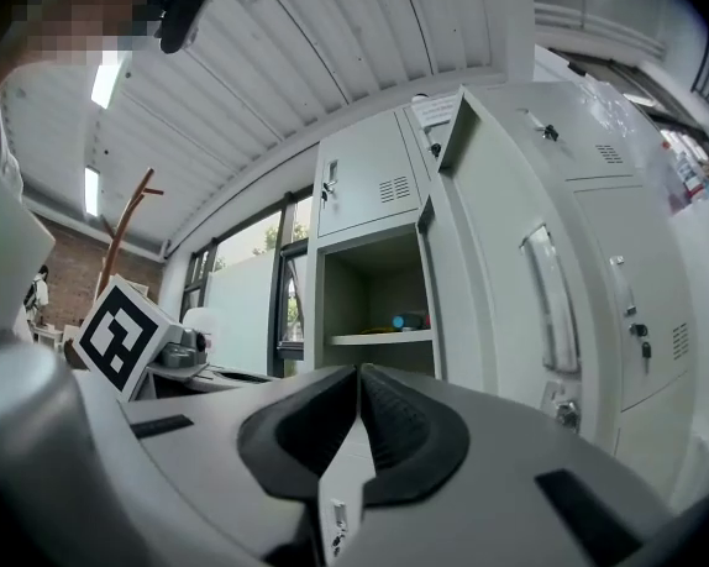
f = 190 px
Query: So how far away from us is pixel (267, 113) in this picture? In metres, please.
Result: I'd say 1.163 m.
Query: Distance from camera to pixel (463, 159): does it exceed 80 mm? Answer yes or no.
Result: Yes
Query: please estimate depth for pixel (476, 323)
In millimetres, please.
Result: About 161 mm.
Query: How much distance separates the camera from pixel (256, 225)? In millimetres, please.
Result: Depth: 2076 mm.
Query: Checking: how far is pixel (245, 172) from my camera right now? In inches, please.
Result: 64.6 in, roughly.
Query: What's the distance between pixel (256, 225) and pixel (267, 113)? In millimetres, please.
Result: Around 1265 mm.
